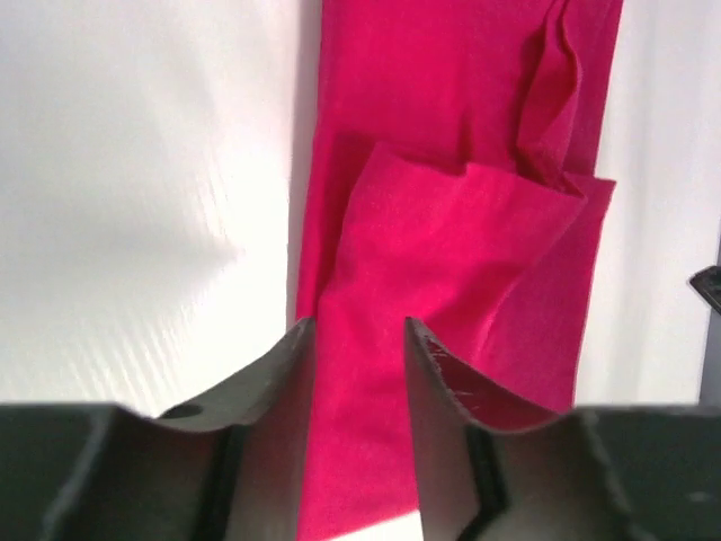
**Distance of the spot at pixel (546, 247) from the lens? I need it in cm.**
Around 28.0 centimetres.

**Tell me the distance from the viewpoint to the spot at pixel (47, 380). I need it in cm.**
Around 15.2 centimetres.

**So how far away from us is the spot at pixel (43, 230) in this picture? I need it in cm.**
Around 14.3 centimetres.

